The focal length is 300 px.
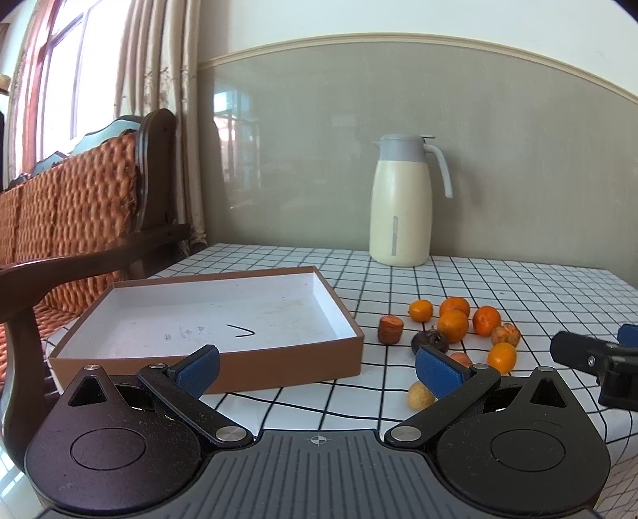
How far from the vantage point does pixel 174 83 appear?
2.106 ft

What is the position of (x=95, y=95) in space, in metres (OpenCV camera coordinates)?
(-1.040, -0.842, 0.888)

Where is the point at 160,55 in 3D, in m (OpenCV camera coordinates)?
(-0.480, -0.670, 0.618)

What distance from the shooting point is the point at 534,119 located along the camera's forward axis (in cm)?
52.2

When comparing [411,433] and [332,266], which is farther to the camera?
[332,266]

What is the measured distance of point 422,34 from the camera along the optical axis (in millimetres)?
526

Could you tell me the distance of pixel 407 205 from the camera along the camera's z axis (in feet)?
1.82

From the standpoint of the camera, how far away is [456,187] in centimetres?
63.8

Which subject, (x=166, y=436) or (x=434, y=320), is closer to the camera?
(x=166, y=436)

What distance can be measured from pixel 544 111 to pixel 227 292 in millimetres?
843

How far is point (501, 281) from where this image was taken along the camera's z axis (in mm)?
508

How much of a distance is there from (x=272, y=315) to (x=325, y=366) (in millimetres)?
152

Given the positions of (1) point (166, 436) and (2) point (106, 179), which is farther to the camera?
(2) point (106, 179)

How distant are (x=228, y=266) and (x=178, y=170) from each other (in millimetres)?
361

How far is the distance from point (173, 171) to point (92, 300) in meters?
0.44

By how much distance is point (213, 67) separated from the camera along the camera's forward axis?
67.1 centimetres

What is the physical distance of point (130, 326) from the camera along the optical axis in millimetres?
352

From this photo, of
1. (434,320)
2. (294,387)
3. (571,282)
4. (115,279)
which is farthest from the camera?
(115,279)

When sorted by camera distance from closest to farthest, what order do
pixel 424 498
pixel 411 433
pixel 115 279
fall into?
pixel 424 498, pixel 411 433, pixel 115 279

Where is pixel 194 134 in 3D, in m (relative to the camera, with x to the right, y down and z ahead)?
(-0.350, -0.399, 0.715)

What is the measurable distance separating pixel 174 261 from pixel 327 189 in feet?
1.49

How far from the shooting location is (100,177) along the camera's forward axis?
64.9 centimetres

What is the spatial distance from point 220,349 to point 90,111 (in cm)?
141.7
